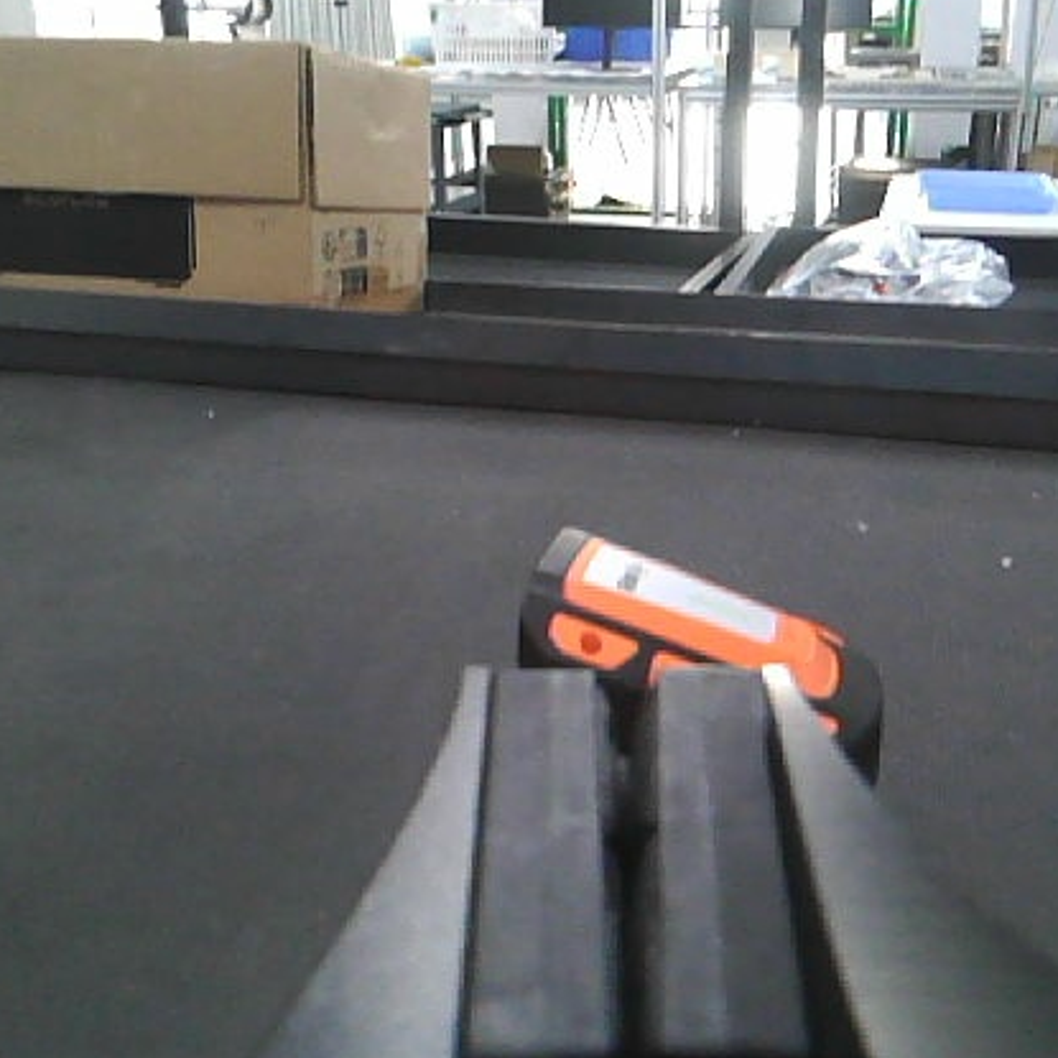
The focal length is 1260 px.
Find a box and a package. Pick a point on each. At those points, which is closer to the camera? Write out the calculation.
Box: pixel (225, 172), depth: about 108.6 cm
Package: pixel (875, 261), depth: about 169.3 cm
Comparison: 108.6 < 169.3
Closer: box
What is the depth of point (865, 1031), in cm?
7.1
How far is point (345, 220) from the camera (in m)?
1.151
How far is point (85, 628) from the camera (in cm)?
70.9
